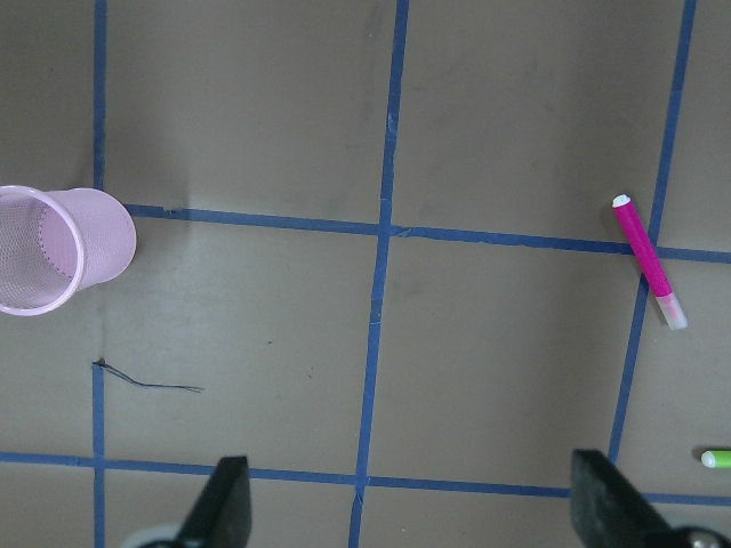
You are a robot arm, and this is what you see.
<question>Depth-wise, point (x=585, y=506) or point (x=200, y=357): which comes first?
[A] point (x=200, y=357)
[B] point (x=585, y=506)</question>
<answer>[B]</answer>
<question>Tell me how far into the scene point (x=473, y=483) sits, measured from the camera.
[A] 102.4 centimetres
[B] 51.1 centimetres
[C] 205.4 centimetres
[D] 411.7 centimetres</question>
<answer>[B]</answer>
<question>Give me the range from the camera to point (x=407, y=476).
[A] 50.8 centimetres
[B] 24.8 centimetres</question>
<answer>[A]</answer>
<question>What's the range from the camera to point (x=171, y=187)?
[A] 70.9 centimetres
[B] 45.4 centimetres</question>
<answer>[B]</answer>
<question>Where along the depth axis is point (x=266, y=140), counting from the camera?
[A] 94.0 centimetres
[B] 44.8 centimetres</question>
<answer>[B]</answer>
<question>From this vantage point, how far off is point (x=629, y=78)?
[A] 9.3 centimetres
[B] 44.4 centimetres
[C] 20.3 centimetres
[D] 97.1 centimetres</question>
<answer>[B]</answer>
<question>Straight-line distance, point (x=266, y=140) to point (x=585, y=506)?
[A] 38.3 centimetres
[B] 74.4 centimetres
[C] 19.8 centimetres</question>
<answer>[A]</answer>
